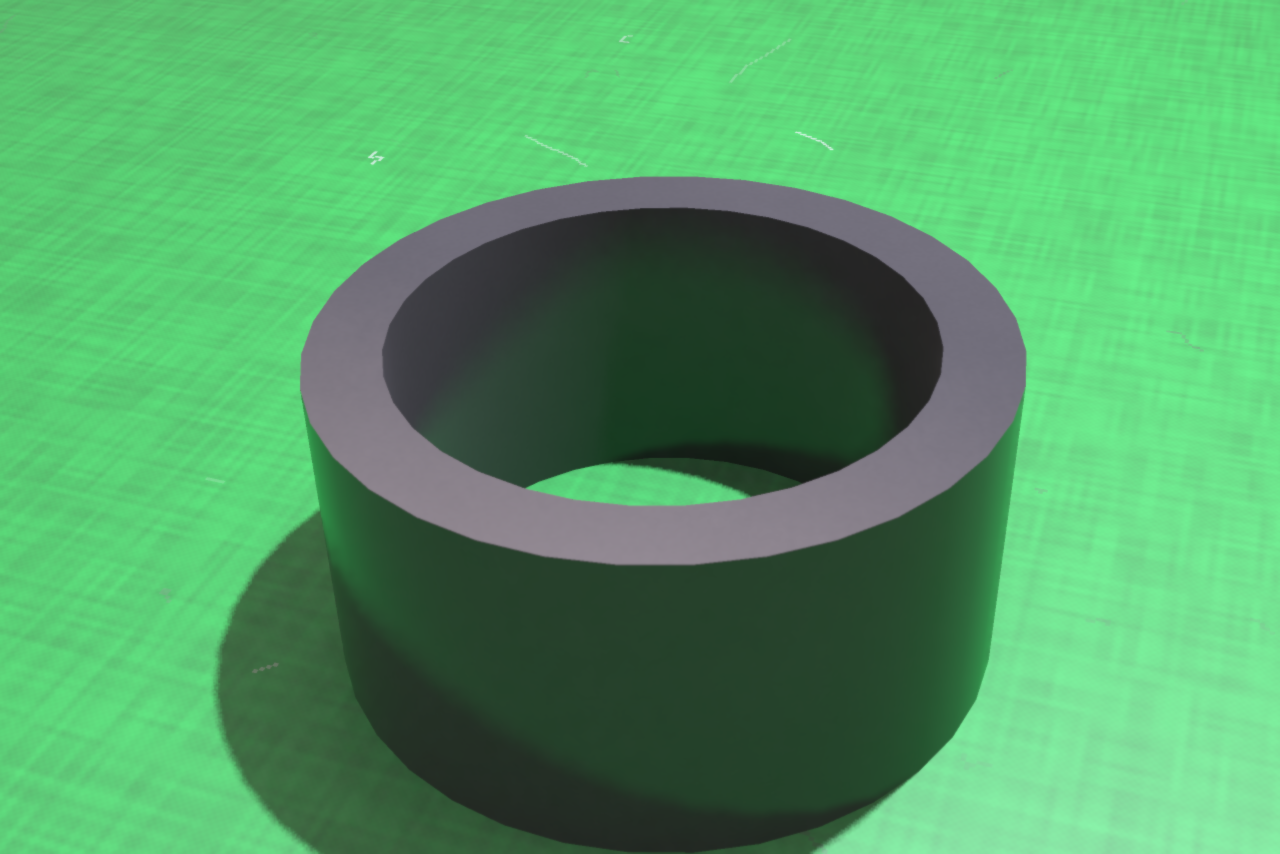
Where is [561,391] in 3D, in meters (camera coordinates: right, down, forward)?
(-0.013, -0.006, 0.271)

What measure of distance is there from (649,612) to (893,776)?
0.167 feet

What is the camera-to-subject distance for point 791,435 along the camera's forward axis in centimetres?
27.2

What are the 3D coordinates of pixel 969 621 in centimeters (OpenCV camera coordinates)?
(4.3, 2.6, 21.7)

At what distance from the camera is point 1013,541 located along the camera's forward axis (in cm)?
26.3

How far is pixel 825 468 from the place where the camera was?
0.889ft

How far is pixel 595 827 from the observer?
0.691ft

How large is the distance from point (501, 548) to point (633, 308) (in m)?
0.086

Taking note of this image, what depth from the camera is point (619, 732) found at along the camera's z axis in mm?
200

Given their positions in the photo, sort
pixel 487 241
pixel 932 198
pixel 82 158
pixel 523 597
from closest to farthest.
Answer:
pixel 523 597, pixel 487 241, pixel 932 198, pixel 82 158

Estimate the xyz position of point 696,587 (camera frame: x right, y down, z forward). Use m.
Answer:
(0.006, 0.018, 0.187)

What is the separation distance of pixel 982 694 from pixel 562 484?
3.17 inches

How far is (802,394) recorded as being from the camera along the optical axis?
0.875ft

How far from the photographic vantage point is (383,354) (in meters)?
0.224

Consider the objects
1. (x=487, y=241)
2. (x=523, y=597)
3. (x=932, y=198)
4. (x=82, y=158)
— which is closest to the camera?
(x=523, y=597)

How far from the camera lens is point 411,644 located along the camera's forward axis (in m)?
0.208

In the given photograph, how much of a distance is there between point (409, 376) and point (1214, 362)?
15.4cm

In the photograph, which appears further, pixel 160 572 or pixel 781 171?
pixel 781 171

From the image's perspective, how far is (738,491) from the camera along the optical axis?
275 millimetres

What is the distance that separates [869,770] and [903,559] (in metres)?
0.034

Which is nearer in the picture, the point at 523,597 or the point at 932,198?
the point at 523,597

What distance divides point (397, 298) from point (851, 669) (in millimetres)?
84
